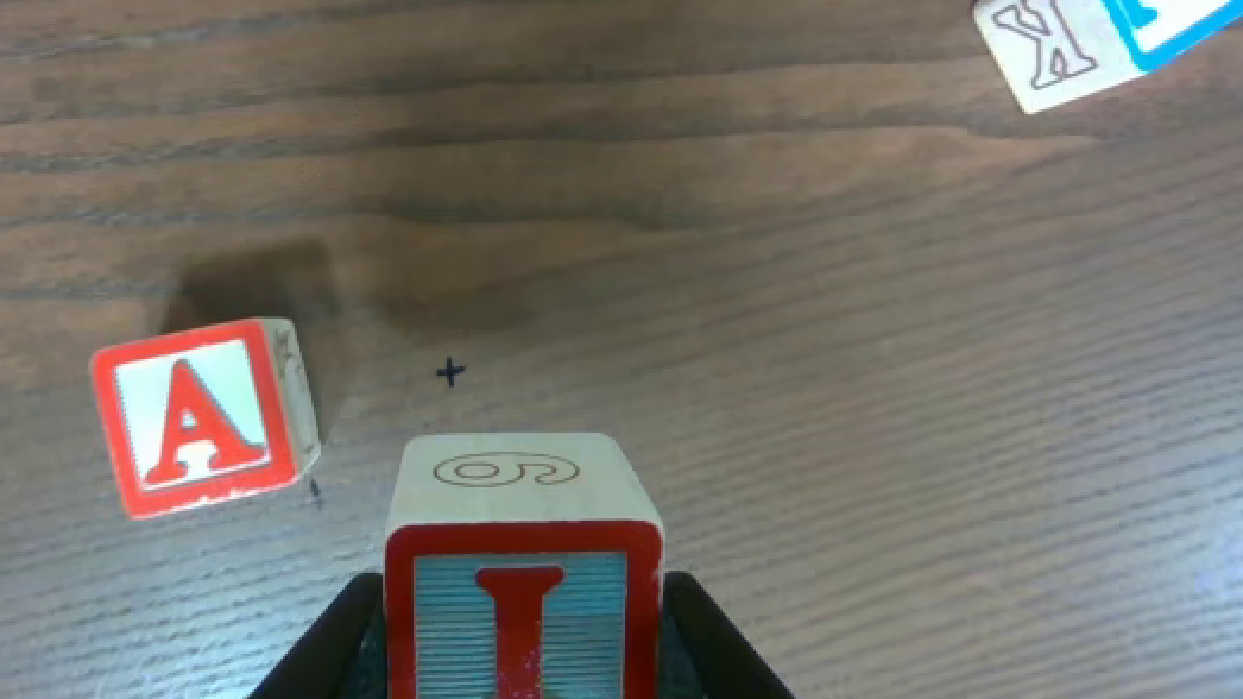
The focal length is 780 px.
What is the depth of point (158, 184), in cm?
15.9
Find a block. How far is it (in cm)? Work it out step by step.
Pixel: (524, 540)
Edges: (386, 599), (659, 599)
Span in the image = 659 - 386 = 273 px
Actual span ≈ 2.9 cm
Depth = focal length * actual span / span in the image = 780 * 2.9 / 273 = 8.3 cm
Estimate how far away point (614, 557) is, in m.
0.081
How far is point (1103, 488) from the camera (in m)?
0.187
